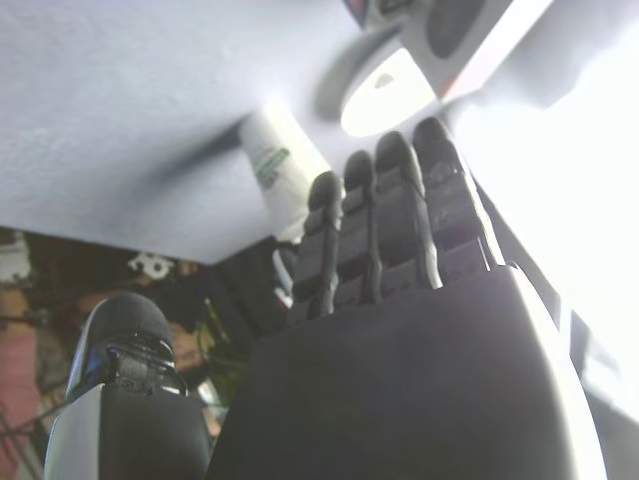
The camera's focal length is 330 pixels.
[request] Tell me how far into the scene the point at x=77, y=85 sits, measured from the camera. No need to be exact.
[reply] 0.19 m.
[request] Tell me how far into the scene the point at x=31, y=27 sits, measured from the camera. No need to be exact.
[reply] 0.15 m.
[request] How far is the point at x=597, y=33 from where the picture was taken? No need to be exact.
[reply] 0.42 m.
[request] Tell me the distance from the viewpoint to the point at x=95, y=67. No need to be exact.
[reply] 0.19 m.
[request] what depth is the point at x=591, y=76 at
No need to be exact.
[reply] 0.46 m.
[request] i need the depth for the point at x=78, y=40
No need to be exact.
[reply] 0.17 m.
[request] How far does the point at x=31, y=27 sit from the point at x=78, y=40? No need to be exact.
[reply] 0.02 m.
